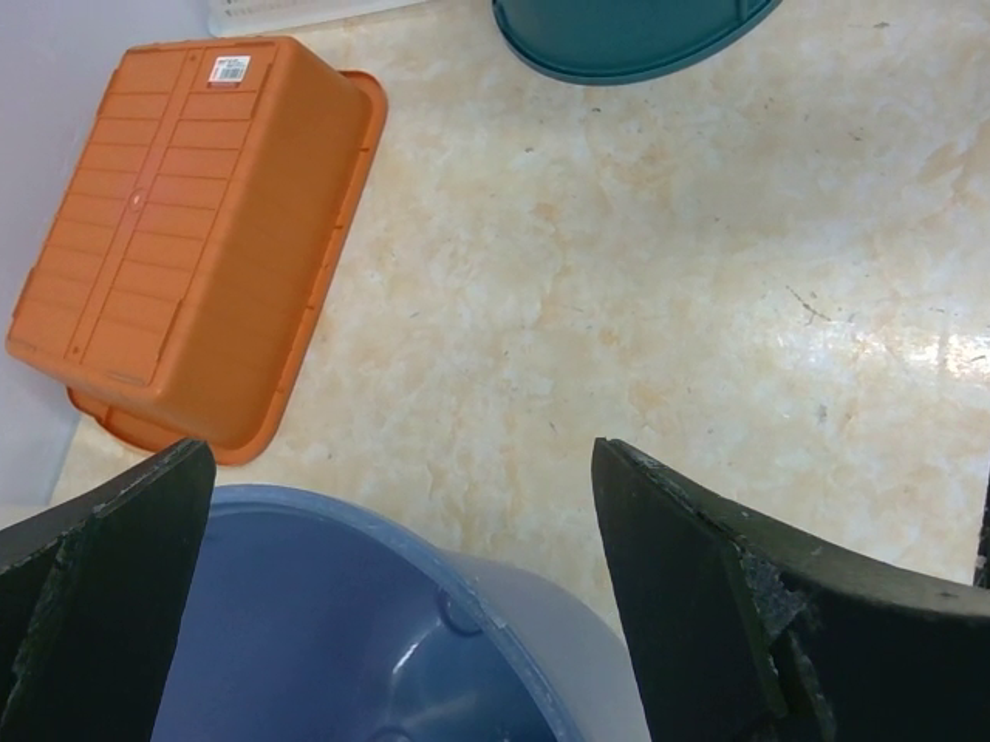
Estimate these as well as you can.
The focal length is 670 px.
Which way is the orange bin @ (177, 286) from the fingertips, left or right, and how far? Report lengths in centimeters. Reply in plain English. Lining my fingers up with the orange bin takes a sideways move of 17.0 centimeters left.
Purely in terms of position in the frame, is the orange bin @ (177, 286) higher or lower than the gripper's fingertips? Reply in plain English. In the frame, the orange bin @ (177, 286) appears higher than the gripper's fingertips.
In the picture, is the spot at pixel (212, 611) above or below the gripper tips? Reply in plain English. The spot at pixel (212, 611) appears below the gripper tips in the picture.
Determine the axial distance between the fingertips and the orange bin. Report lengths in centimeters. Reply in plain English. Projected onto the approach axis, the distance from the fingertips to the orange bin comes to 29.7 centimeters.
